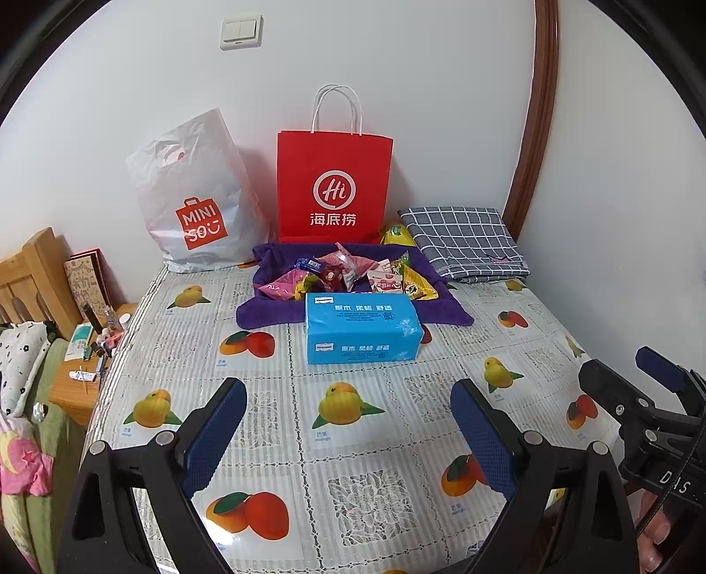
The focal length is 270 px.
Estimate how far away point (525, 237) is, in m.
0.713
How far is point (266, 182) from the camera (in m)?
0.564
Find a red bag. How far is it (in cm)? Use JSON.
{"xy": [332, 176], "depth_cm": 48.9}
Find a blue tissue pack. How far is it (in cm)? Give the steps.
Pixel: (349, 327)
Edge pixels: (306, 328), (422, 328)
Size in pixels = 422 - 306 = 116 px
Real size ≈ 15.3 cm
Depth = focal length * real size / size in pixels = 270 * 15.3 / 116 = 35.6 cm
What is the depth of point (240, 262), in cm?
54.4
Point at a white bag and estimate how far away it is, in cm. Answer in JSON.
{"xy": [202, 214], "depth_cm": 44.6}
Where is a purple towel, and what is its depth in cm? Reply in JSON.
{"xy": [435, 311], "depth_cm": 44.6}
